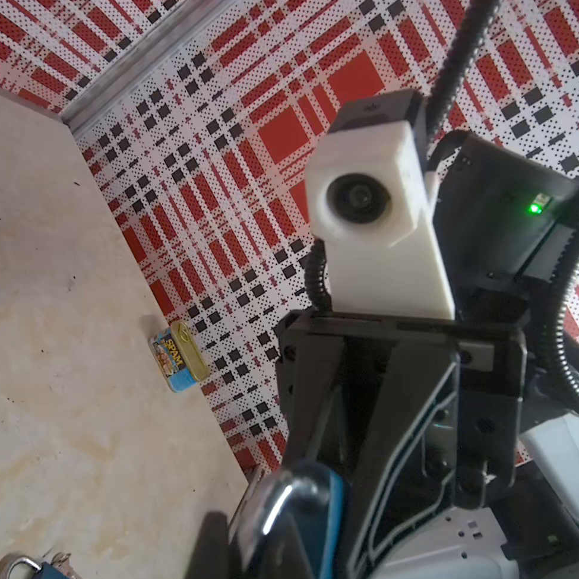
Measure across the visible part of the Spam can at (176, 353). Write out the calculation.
Real size ≈ 9.4 cm
Edges: (166, 329), (191, 386)
Size in pixels = sqrt((191 - 166)^2 + (386 - 329)^2) = 62 px
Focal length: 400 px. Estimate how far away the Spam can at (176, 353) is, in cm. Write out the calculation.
Depth = focal length * real size / size in pixels = 400 * 9.4 / 62 = 60.6 cm
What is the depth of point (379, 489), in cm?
11.8
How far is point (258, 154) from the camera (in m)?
0.724
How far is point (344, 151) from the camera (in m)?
0.128
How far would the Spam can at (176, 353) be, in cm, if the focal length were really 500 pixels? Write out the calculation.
Depth = focal length * real size / size in pixels = 500 * 9.4 / 62 = 75.8 cm
